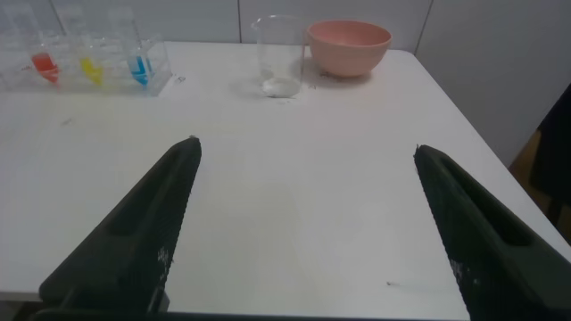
Query: Can you tell how much farther the camera is from the red tube at pixel <42, 65> than from the surface at <96, 204> (metres)?
Result: 0.156
Query: What distance separates the container at pixel <278, 54> from the camera (metres)?
Result: 0.427
Query: Say which is nearer to the lens: the blue tube at pixel <139, 68> or the surface at <455, 250>.
Result: surface at <455, 250>
Query: farther from camera: the surface at <460, 95> than the surface at <271, 119>?
Result: Yep.
Query: Where along the depth axis is the surface at <157, 127>, counting from the camera (metres)?
Result: 0.401
Query: Next, the distance between the blue tube at pixel <139, 68> and the surface at <271, 119>. Measure in metres.
Result: 0.221
Query: How far away does the surface at <250, 248> sit from the point where this was shot (metres)?
Result: 0.264
Query: is the surface at <218, 161> closer than 0.5 m to the camera
Result: Yep.
